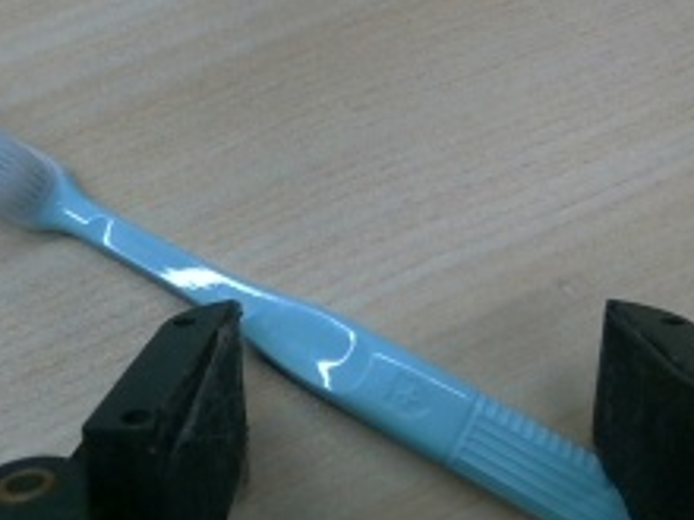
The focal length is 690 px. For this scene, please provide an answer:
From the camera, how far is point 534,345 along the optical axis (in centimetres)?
11.1

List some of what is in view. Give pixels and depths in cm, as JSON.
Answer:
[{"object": "light blue toothbrush", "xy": [395, 389], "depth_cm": 10.4}]

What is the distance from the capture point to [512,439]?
102mm

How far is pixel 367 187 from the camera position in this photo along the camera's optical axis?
12.0 centimetres

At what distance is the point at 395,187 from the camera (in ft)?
0.39

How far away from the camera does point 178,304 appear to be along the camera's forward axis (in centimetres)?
11.3

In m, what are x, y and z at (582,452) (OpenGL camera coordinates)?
(0.035, -0.029, -0.100)

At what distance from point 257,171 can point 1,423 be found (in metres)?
0.06

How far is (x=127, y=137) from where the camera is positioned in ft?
0.40

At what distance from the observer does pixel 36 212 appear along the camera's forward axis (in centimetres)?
11.3

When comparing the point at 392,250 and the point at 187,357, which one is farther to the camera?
the point at 392,250

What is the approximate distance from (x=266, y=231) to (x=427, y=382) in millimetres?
37

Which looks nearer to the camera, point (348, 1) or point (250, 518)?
point (250, 518)

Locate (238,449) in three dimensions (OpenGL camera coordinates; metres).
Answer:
(-0.015, -0.026, -0.091)

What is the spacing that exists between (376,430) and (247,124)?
0.06 m

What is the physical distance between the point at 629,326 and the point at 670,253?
3.9cm

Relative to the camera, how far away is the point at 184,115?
4.84 inches

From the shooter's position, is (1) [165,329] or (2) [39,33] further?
(2) [39,33]
